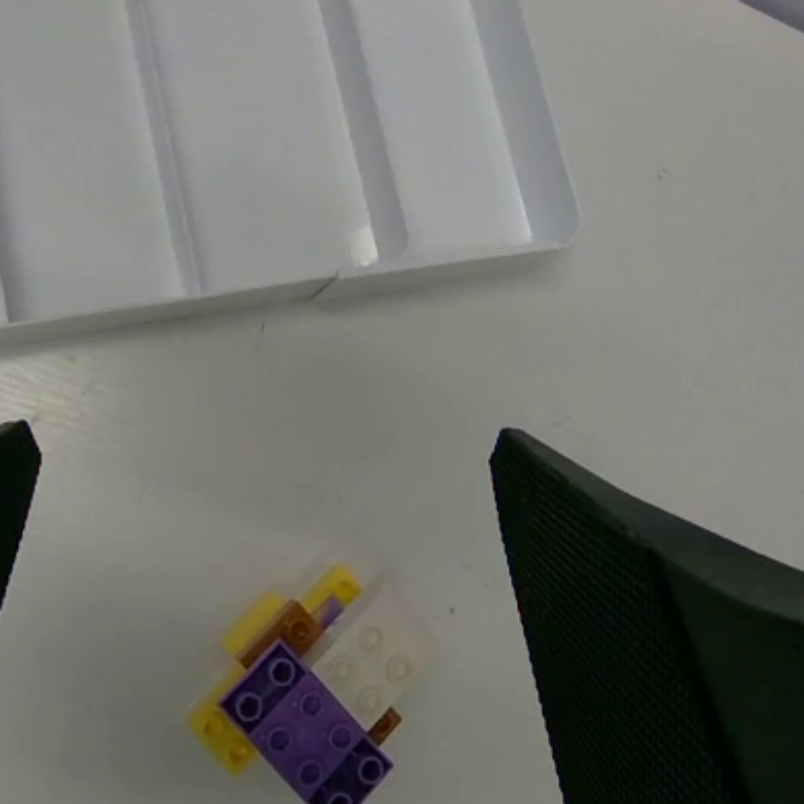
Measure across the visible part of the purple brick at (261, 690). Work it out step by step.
Real size: about 3.0 cm
Opposite edges: (233, 719), (296, 656)
Size in pixels = sqrt((296 - 233)^2 + (719 - 656)^2) = 89 px
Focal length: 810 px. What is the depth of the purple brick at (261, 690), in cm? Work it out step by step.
Depth = focal length * real size / size in pixels = 810 * 3.0 / 89 = 27.3 cm
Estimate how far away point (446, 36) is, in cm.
43.9
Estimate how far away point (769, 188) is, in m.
0.485
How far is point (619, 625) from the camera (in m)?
0.093
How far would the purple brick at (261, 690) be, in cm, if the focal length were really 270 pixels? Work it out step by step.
Depth = focal length * real size / size in pixels = 270 * 3.0 / 89 = 9.1 cm
